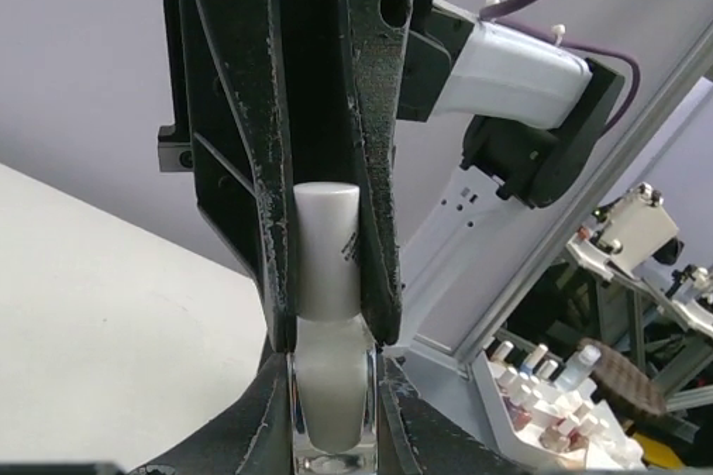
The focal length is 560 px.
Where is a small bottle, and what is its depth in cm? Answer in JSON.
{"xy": [581, 364], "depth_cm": 94.7}
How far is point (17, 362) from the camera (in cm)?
51.2
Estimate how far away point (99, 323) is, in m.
0.603
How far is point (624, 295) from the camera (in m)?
2.944
